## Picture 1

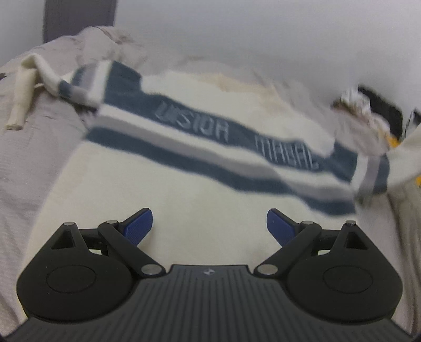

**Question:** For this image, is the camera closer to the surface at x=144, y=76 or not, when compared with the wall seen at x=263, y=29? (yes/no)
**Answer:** Yes

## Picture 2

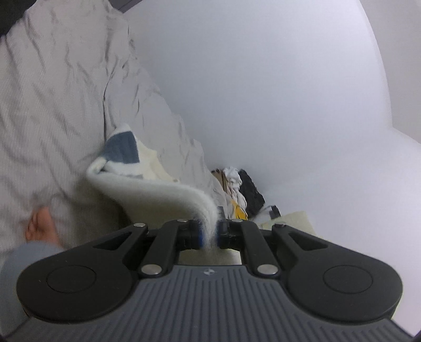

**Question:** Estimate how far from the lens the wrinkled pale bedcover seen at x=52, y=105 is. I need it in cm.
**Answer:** About 33.2 cm

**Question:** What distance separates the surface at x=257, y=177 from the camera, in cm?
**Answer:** About 190.7 cm

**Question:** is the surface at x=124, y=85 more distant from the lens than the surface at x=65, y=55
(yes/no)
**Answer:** Yes

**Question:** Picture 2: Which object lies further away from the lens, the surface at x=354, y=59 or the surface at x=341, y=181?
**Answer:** The surface at x=341, y=181

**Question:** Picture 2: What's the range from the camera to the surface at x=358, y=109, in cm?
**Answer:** About 148.5 cm

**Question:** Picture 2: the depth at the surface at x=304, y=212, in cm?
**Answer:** About 147.7 cm

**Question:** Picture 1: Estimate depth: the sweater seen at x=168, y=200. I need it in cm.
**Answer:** About 23.3 cm

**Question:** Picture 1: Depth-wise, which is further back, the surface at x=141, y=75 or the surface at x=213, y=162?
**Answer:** The surface at x=141, y=75

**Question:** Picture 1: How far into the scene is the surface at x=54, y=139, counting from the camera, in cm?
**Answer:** About 24.8 cm

